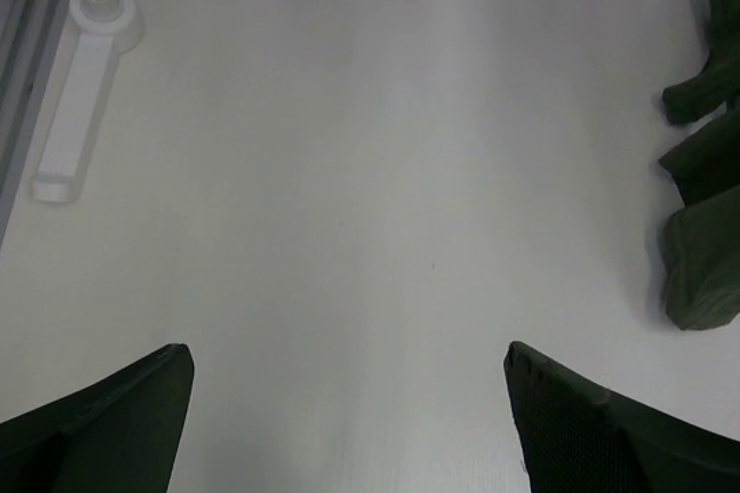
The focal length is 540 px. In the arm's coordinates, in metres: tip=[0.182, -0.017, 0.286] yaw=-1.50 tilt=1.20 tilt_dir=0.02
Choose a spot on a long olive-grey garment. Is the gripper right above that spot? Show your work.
Long olive-grey garment: at (715, 244)
Going straight down, the gripper lands at: (300, 429)
Error right in the picture ≈ 0.311 m
Error up in the picture ≈ 0.134 m
Picture right, in the arm's axes = (cos(yaw), sin(yaw)) = (cos(-1.50), sin(-1.50)) = (0.071, -0.997)
Picture up, in the arm's axes = (-sin(yaw), cos(yaw)) = (0.997, 0.071)
Move = error right · picture right + error up · picture up = 0.311 · (0.071, -0.997) + 0.134 · (0.997, 0.071) = (0.156, -0.301) m
Goal = tip + move = (0.182, -0.017) + (0.156, -0.301) = (0.338, -0.318) m
Distance to move = √(0.156² + (-0.301)²) = 0.339 m
Lined up (within 0.02 m)? 0.339 ≥ 0.02, so no
